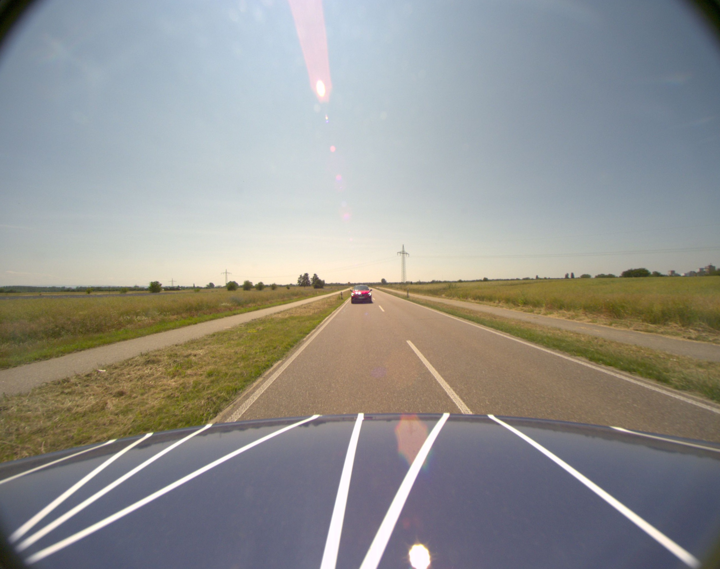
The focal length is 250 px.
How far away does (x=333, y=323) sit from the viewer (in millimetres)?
11412

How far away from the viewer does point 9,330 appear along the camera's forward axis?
836 centimetres

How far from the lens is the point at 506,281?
4674 cm

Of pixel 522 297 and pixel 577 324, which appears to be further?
pixel 522 297

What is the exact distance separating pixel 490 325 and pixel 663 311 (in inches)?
262

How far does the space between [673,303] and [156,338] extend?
2040 centimetres

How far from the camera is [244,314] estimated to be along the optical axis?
1797 centimetres

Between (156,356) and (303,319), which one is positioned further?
(303,319)

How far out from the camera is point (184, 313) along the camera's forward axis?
583 inches

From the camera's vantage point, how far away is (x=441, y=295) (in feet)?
117

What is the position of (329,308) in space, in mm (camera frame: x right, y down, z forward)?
(-2312, 1540, 18508)

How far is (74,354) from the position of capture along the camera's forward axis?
773 centimetres

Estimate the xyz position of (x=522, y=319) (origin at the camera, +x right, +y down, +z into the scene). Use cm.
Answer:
(848, 169, 1329)

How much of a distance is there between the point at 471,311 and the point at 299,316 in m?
11.2

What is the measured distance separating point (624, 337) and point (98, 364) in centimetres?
1622

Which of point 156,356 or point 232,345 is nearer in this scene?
point 156,356

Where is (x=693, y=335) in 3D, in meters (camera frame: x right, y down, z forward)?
(11.39, 1.64, 8.68)

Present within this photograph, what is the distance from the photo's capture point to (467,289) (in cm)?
3327

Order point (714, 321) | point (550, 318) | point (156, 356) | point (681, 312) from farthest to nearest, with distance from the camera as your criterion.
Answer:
point (550, 318), point (681, 312), point (714, 321), point (156, 356)

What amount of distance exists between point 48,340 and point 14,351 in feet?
6.31

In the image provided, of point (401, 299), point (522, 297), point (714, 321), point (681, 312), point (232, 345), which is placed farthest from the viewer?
point (401, 299)

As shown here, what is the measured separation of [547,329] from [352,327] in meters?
7.89

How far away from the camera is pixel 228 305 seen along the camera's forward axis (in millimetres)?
19370
